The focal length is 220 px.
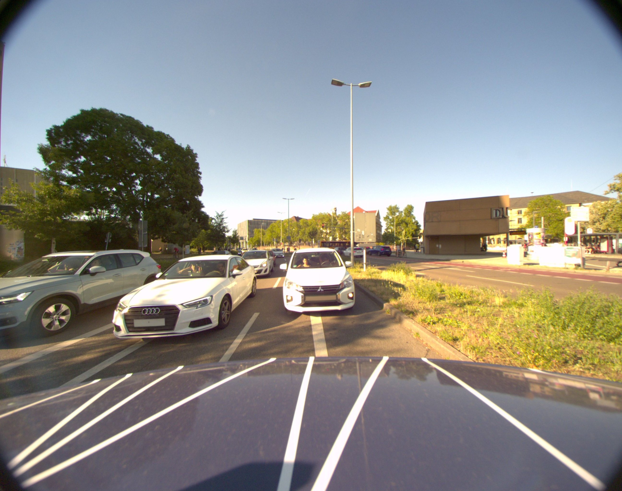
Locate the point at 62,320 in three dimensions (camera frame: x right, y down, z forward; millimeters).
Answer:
(-4974, 1444, 4346)

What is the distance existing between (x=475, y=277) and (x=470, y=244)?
25.7 m

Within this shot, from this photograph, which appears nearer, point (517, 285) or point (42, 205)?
point (517, 285)

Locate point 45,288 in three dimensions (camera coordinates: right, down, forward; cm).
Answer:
(-522, 79, 427)

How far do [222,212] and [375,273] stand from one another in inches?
1085

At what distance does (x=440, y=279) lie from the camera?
10.8m

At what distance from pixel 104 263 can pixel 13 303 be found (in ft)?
6.50

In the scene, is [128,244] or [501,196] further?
[128,244]

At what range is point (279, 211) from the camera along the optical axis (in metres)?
68.7

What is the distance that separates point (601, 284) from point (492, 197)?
77.6 ft

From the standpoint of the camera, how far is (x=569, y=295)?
704cm

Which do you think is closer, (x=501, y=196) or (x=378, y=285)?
(x=378, y=285)

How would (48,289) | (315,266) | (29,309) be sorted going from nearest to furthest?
(29,309)
(48,289)
(315,266)

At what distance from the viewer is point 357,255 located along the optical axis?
29285mm

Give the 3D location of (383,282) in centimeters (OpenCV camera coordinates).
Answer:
(297, 145, 914)

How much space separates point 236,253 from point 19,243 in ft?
114

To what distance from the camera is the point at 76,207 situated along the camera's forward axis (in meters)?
9.83

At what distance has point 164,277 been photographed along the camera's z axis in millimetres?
4838

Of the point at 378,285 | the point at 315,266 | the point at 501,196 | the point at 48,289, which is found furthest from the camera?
the point at 501,196

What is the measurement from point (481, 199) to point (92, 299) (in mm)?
35928

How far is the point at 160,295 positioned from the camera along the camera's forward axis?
3999 mm

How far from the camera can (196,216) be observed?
32.7 meters

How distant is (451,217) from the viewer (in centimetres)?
2940
